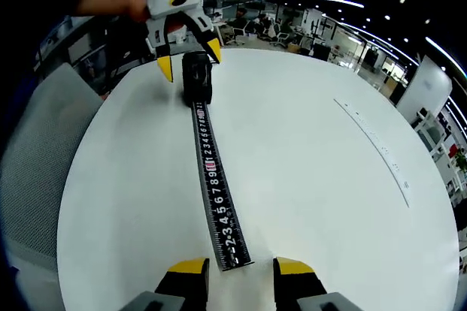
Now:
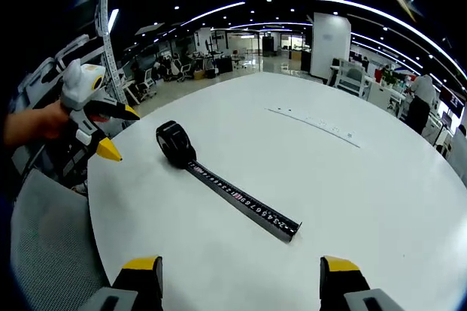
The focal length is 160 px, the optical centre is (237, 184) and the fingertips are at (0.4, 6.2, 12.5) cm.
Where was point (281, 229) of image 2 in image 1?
[224, 249]
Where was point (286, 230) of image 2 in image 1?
[227, 256]
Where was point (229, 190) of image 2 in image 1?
[209, 153]
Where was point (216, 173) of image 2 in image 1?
[213, 128]
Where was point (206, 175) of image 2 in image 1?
[202, 123]
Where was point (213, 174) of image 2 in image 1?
[210, 126]
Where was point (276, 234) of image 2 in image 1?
[215, 251]
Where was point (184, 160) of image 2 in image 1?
[194, 98]
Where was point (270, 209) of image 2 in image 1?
[233, 209]
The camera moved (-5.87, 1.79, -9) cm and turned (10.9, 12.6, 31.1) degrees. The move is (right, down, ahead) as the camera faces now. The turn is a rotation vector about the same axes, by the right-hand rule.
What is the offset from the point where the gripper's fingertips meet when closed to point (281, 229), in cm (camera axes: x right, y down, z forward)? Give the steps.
Same point in image 1: (224, 249)
Lens distortion: small
Without the rotation = (224, 249) rotated by (-10.9, -12.6, -31.1) degrees = (235, 295)
Parallax in y = 295 − 229 = 66 px
Pixels from centre = 295 − 184 = 111 px
Depth = (focal length × move down − pixels from centre × move ahead) ÷ parallax = (160 × 1.79 − 111 × (-9)) ÷ 66 = (286.4 − (-999)) ÷ 66 = 1285.4 ÷ 66 = 19.5 cm
Right of the camera ≈ 5.7 cm
Down from the camera ≈ 5.7 cm
Offset = (right, down, depth) − fingertips = (5.7, 5.7, 19.5) − (0.4, 6.2, 12.5) = (5.3, -0.5, 7.0) cm
Between the fingers? no
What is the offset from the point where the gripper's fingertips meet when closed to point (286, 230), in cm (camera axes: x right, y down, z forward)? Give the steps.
Same point in image 1: (227, 256)
Lens distortion: small
Without the rotation = (227, 256) rotated by (-10.9, -12.6, -31.1) degrees = (242, 300)
Parallax in y = 300 − 230 = 70 px
Pixels from centre = 300 − 184 = 116 px
Depth = (focal length × move down − pixels from centre × move ahead) ÷ parallax = (160 × 1.79 − 116 × (-9)) ÷ 70 = (286.4 − (-1044)) ÷ 70 = 1330.4 ÷ 70 = 19.0 cm
Right of the camera ≈ 6.2 cm
Down from the camera ≈ 5.9 cm
Offset = (right, down, depth) − fingertips = (6.2, 5.9, 19.0) − (0.4, 6.2, 12.5) = (5.8, -0.3, 6.5) cm
Between the fingers? no
